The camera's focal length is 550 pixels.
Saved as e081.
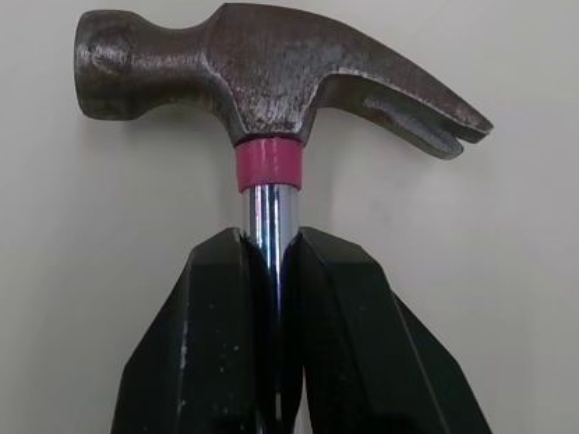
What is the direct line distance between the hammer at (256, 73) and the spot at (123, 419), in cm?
6.6 cm
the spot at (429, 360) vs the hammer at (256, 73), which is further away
The hammer at (256, 73)
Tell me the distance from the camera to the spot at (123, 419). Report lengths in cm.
5.9 cm
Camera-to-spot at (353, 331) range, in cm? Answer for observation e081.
6.7 cm
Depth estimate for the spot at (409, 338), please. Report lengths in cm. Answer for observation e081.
6.7 cm
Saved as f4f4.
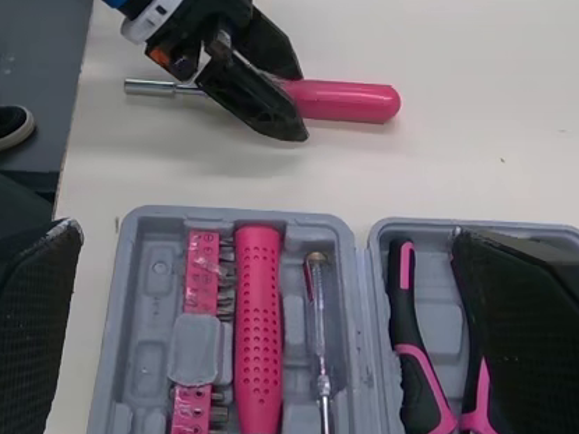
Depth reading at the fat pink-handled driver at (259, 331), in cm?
25.4 cm
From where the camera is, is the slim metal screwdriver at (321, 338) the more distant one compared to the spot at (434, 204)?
No
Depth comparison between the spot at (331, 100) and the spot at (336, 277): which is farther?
The spot at (331, 100)
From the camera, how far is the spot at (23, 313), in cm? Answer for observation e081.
10.8 cm
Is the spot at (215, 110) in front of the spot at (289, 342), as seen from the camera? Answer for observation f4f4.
No
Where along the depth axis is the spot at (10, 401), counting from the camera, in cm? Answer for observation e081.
10.5 cm
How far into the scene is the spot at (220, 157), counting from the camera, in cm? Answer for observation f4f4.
32.5 cm
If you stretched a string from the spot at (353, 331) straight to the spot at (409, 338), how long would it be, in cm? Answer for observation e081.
0.7 cm
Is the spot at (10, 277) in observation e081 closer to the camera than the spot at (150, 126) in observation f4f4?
Yes
